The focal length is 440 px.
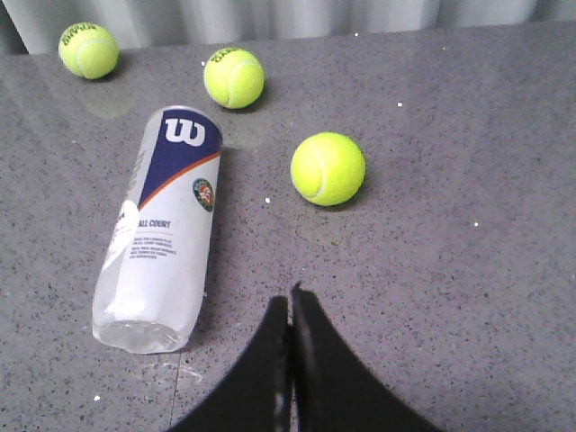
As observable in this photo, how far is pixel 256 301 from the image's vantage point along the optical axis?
0.358 metres

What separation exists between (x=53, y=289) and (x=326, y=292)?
0.750 ft

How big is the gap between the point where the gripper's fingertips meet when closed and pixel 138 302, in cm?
19.8

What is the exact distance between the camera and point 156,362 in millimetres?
331

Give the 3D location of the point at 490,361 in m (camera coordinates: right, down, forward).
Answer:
(0.147, 0.111, 0.320)

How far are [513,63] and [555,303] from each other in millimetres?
339

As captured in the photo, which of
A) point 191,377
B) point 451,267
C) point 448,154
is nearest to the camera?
point 191,377

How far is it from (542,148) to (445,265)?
0.189 m

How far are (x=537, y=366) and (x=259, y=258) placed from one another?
0.223 m

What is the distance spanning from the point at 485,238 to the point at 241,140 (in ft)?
0.863

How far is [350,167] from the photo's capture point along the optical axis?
1.260 feet

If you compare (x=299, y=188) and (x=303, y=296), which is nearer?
(x=303, y=296)

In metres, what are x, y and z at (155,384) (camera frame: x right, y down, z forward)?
(-0.093, 0.128, 0.320)

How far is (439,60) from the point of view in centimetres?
56.8

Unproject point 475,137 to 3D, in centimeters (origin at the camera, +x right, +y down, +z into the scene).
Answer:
(20.2, -7.3, 47.3)

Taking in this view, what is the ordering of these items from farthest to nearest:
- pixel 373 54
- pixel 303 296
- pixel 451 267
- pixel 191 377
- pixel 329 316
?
pixel 373 54 → pixel 451 267 → pixel 329 316 → pixel 191 377 → pixel 303 296

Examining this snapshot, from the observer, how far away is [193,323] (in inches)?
12.15

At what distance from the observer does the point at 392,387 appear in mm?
310

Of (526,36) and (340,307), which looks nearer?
(340,307)

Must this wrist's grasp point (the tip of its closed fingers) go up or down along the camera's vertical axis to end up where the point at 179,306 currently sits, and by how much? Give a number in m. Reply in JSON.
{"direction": "down", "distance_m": 0.036}

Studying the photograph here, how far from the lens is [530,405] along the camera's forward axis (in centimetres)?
29.9

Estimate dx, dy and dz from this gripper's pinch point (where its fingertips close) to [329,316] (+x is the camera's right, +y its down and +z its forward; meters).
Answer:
(0.032, 0.055, 0.231)

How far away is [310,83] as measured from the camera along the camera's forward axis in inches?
21.67

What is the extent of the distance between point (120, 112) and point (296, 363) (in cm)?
50.1

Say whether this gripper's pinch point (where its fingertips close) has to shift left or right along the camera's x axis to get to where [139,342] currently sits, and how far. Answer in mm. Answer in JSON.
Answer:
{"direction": "left", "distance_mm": 105}

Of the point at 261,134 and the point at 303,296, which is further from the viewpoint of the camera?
the point at 261,134

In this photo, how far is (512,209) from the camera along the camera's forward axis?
16.07 inches
